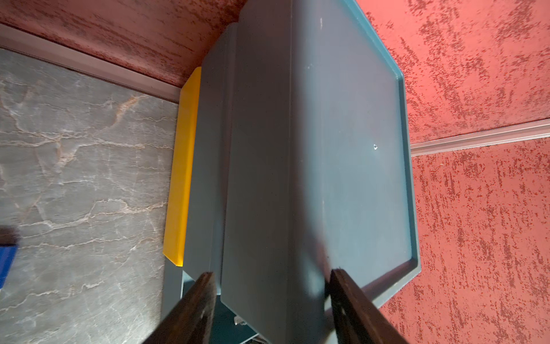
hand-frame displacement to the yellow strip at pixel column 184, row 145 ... Left 10 centimetres, up 1 centimetre, forward 14 centimetres.
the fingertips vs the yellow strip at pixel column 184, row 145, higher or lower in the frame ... Lower.
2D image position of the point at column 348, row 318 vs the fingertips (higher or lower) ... Lower.
